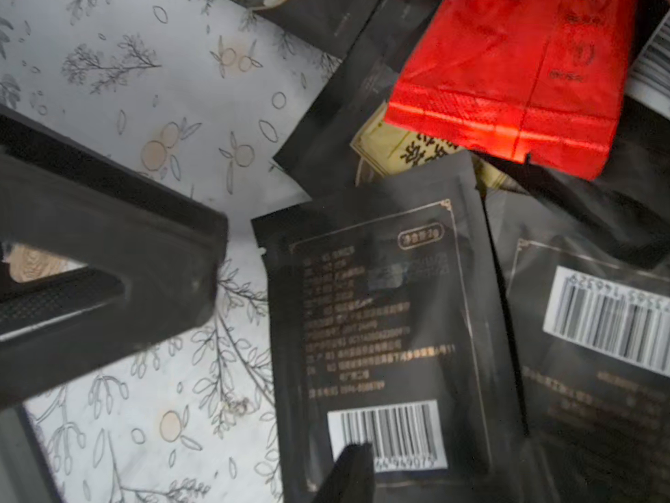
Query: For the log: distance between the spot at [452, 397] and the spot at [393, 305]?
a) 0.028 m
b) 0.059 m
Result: a
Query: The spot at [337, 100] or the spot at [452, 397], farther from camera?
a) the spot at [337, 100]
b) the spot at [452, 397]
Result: a
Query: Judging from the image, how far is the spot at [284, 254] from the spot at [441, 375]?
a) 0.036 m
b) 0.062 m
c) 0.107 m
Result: b
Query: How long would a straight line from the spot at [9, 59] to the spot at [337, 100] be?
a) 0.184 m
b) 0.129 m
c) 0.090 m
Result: a
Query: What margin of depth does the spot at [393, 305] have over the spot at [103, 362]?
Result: 0.028 m.
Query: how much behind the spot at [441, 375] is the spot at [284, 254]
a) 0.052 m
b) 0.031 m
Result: b
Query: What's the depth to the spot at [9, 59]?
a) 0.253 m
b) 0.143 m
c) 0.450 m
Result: a
